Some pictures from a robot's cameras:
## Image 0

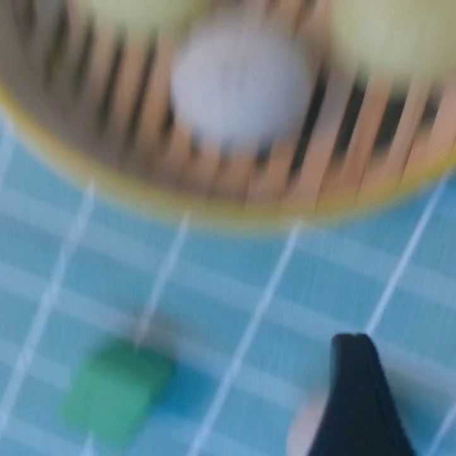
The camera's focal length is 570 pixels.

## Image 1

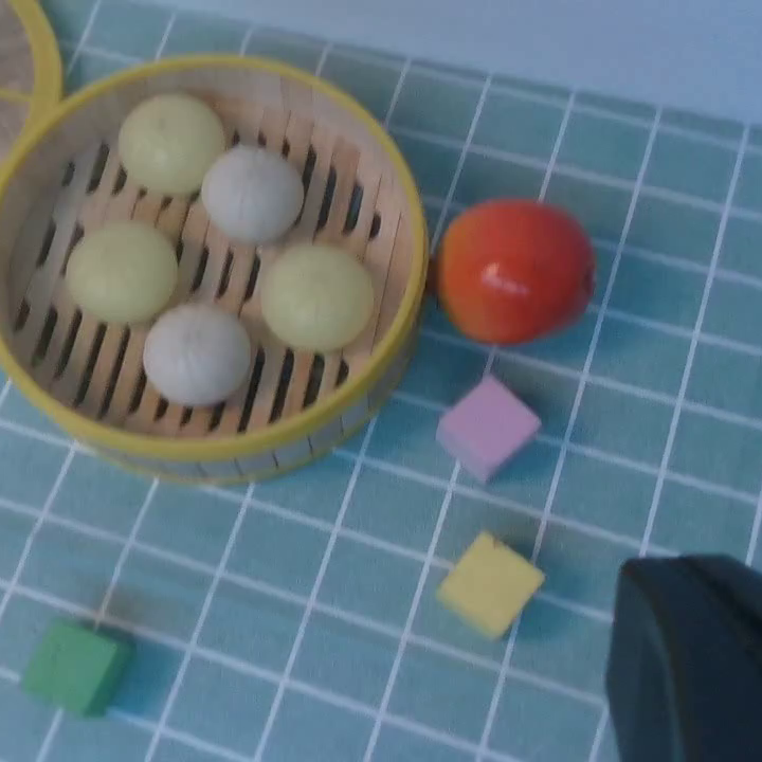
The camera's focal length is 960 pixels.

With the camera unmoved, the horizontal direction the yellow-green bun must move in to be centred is right.
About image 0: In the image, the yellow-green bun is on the right.
